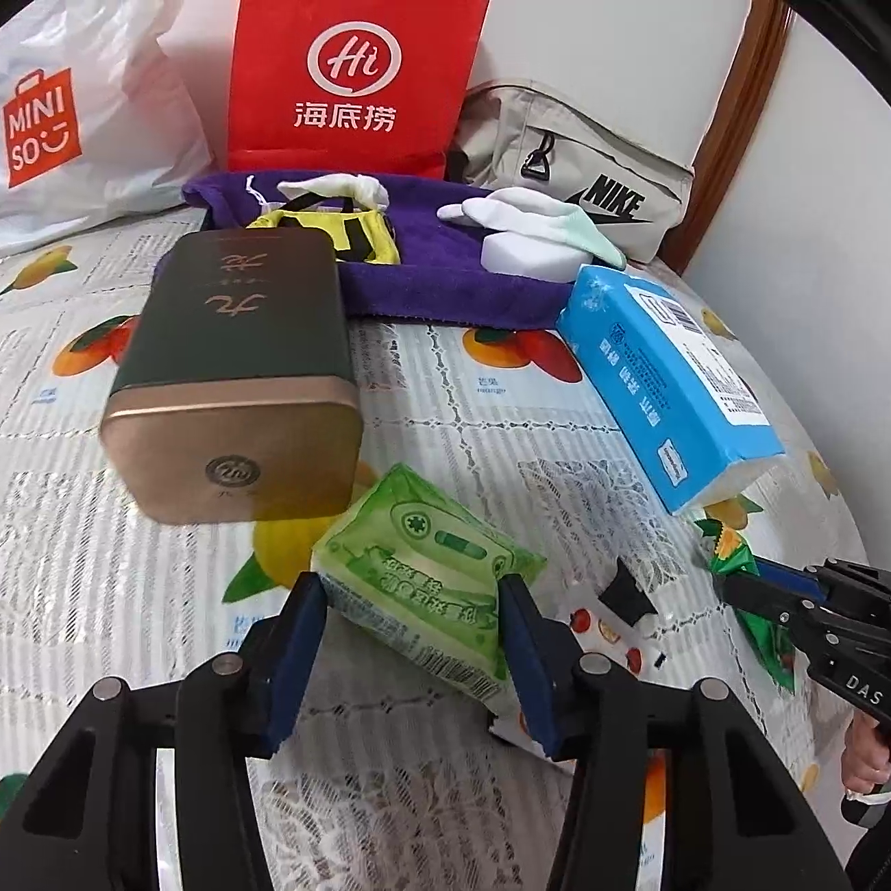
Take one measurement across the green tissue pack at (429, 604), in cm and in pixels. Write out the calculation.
True size ≈ 4.9 cm
Edge pixels: (397, 651), (485, 522)
Apparent size = √((485 - 397)² + (651 - 522)²) = 156 px
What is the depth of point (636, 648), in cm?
14.7
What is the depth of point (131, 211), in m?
0.263
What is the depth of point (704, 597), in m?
0.172
